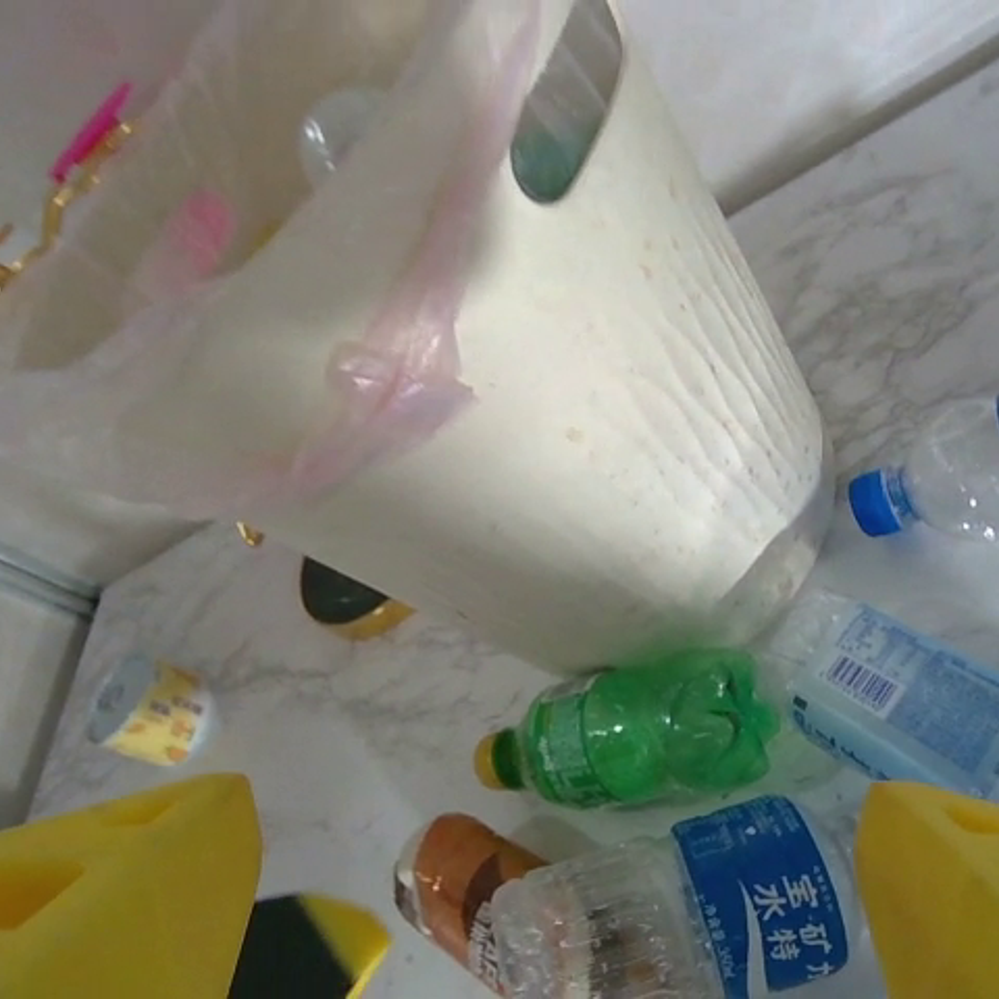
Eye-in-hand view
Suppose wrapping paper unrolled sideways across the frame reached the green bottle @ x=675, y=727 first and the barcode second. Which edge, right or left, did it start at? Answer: Left.
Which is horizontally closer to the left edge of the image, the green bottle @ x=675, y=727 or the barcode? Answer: The green bottle.
